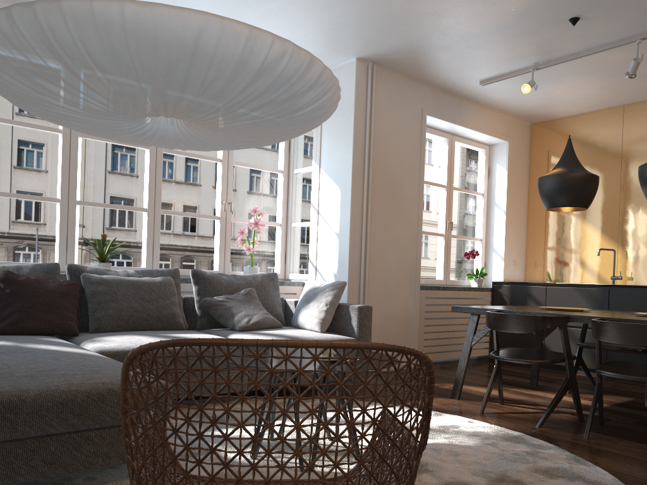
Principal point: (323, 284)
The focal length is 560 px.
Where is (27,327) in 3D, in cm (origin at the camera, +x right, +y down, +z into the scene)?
(-176, 26, 332)

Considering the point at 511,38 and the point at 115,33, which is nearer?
the point at 115,33

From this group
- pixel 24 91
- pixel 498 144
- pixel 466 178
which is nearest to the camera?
pixel 24 91

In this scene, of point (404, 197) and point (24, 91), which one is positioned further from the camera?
point (404, 197)

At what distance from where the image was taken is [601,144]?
604 centimetres

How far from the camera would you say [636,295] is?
5076 mm

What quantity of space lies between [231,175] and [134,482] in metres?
4.28

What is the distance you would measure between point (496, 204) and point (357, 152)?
232 centimetres

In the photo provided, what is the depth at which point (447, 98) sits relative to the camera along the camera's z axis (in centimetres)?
569

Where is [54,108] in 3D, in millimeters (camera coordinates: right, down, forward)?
(-1034, -678, 2149)

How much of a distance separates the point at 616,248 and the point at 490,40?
9.10 feet

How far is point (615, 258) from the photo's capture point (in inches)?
232

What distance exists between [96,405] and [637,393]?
167 inches

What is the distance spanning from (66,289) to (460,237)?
4213 mm

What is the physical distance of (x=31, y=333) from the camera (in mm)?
3332

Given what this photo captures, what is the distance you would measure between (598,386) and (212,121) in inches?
104

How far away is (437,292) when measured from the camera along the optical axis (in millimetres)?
5671

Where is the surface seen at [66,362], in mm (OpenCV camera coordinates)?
(-1098, 335, 2388)

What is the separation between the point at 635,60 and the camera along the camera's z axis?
14.1 ft

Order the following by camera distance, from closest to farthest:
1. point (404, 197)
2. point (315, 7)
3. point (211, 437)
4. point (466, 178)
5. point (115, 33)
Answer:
point (211, 437) < point (115, 33) < point (315, 7) < point (404, 197) < point (466, 178)

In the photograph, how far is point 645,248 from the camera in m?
5.68

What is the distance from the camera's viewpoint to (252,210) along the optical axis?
5.13 m

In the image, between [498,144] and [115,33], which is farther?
[498,144]
